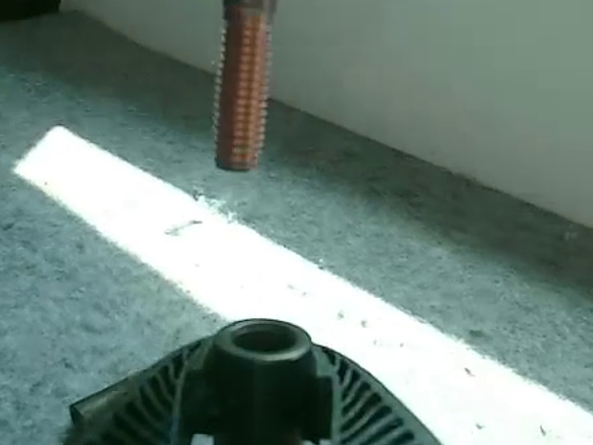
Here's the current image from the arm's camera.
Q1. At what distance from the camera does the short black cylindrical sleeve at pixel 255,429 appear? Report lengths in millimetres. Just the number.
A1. 108

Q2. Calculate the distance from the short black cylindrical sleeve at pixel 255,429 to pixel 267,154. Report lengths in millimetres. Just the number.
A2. 384

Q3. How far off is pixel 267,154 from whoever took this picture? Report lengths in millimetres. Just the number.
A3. 481

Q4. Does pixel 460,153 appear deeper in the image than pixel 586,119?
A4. yes

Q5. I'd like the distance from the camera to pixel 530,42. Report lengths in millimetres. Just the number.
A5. 427

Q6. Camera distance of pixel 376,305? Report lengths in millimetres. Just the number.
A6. 340

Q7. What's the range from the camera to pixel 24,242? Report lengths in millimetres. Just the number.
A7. 347

